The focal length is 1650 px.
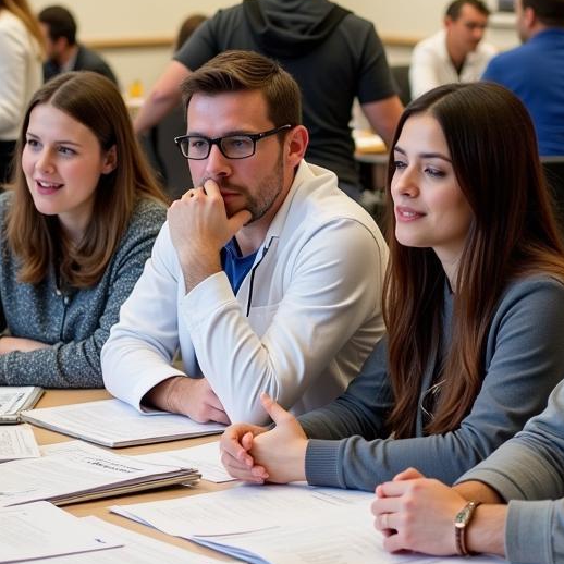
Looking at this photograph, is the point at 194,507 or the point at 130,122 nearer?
the point at 194,507

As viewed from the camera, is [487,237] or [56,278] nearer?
[487,237]

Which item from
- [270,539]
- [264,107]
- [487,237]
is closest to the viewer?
[270,539]

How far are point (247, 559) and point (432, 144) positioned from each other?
771mm

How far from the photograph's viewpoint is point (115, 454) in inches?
99.4

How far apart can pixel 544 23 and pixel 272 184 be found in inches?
134

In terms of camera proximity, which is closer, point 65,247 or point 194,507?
point 194,507

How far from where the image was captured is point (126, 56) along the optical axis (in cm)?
1072

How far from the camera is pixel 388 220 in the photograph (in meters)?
3.23

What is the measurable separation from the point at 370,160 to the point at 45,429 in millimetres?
4476

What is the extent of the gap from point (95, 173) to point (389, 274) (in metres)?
0.91

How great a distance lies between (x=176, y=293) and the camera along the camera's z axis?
3.02 meters

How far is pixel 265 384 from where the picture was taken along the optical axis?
269cm

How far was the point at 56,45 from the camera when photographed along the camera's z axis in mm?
8020

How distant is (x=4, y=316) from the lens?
340cm

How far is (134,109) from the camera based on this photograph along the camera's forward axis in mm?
8135

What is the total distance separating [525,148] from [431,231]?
0.19 meters

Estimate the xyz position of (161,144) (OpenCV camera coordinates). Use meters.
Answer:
(-0.47, -0.53, 6.38)

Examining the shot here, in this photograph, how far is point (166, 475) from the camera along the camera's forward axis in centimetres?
236

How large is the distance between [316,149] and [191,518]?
2861 mm

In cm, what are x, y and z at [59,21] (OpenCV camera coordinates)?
(-108, -126, 798)

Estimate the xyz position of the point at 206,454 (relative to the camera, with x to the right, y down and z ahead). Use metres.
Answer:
(-0.12, 0.27, 2.54)

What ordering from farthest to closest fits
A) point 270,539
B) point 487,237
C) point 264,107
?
point 264,107 → point 487,237 → point 270,539
